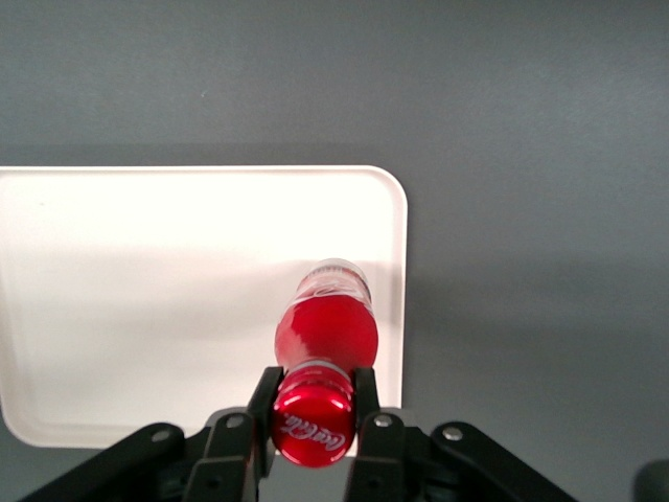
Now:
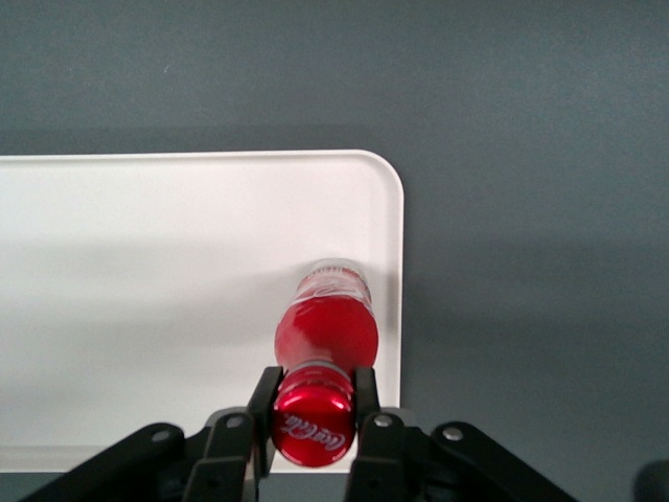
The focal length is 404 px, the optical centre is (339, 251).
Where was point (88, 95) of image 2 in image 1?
[136, 115]
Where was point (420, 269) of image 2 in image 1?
[421, 271]
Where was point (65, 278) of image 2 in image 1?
[108, 272]
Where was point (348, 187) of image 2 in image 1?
[358, 198]
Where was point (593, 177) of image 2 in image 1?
[577, 192]
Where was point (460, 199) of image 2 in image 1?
[457, 210]
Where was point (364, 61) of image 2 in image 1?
[374, 89]
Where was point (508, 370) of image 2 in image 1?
[500, 366]
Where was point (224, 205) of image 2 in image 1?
[249, 211]
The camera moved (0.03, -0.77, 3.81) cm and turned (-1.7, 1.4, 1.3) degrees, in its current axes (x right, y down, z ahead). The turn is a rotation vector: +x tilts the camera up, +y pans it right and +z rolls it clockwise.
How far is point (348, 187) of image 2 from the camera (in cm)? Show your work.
Match in image 1: (358, 198)
Lens distortion: small
Corrected for the turn = (358, 198) rotated by (1.7, -1.4, -1.3) degrees = (347, 185)
Shift in y = 185 - 187 = -2 px, too small to triangulate
Depth: about 27.9 cm
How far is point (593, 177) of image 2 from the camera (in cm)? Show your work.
Match in image 1: (577, 192)
Lens distortion: small
Corrected for the turn = (577, 192) rotated by (1.7, -1.4, -1.3) degrees = (564, 175)
Shift in x = 564 - 593 = -29 px
Pixels from centre = 564 - 339 = 225 px
Depth = (focal length * move right - pixels from centre * move ahead) / shift = (404 * 0.03 - 225 * 3.81) / (-29) = (12.12 - 857.25) / (-29) = -845.13 / (-29) = 29.1 cm
